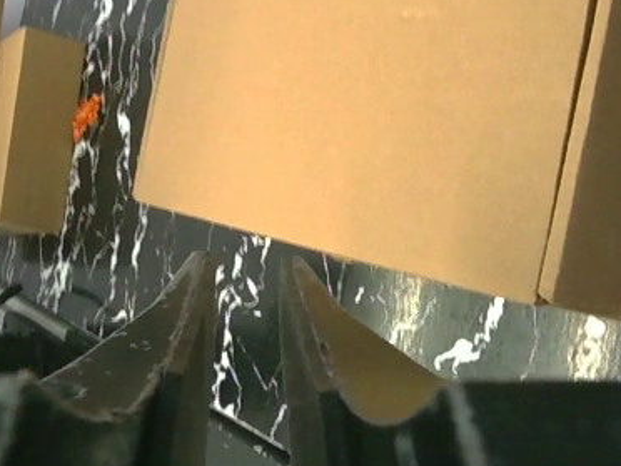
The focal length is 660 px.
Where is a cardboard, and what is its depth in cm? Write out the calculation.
Pixel: (40, 64)
Edges: (17, 231), (45, 33)
Apparent size = √((45 - 17)² + (231 - 33)²) = 200 px
Real size ≈ 18.6 cm
Depth = focal length × real size / apparent size = 660 × 18.6 / 200 = 61.4 cm
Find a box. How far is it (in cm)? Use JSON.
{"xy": [423, 25], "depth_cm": 24.5}
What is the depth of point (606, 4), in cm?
19.6
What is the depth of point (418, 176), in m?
0.236
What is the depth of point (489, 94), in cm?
21.9
